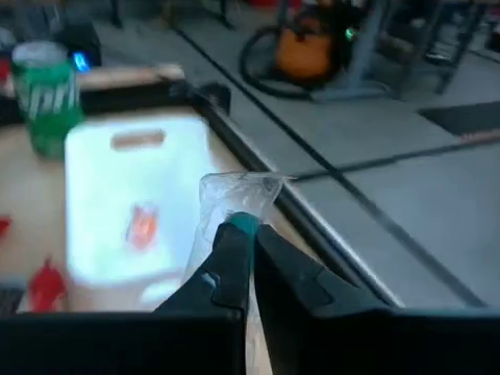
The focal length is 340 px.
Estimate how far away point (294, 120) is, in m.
2.381
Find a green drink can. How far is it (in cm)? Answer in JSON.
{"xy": [44, 73], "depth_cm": 34.7}
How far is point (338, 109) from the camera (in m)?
2.593
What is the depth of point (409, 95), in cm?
299.1
